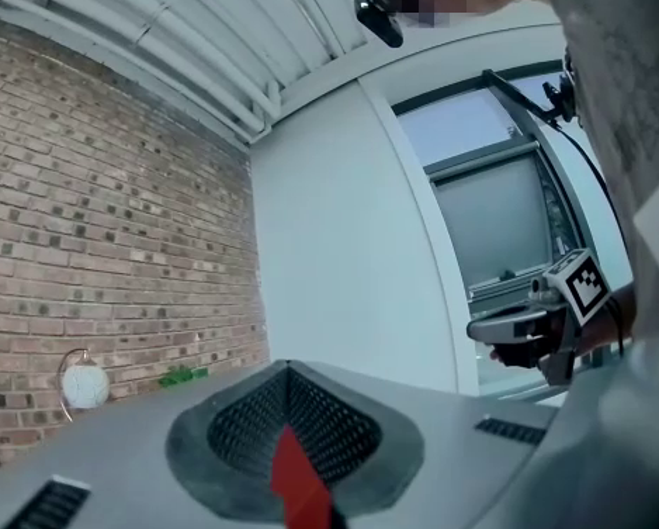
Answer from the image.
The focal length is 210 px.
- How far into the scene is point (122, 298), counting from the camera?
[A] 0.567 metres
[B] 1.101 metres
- A
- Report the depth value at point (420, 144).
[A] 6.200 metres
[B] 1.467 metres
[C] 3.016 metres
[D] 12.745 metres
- B
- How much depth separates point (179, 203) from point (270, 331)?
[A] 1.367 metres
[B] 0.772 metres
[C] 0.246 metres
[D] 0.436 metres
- D
